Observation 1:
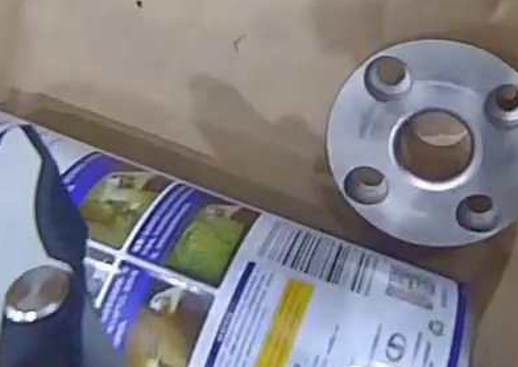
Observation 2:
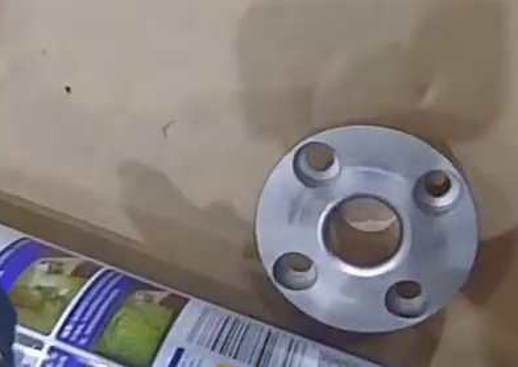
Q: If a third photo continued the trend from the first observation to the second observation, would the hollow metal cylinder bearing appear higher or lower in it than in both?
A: lower
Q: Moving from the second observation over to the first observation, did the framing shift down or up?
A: down
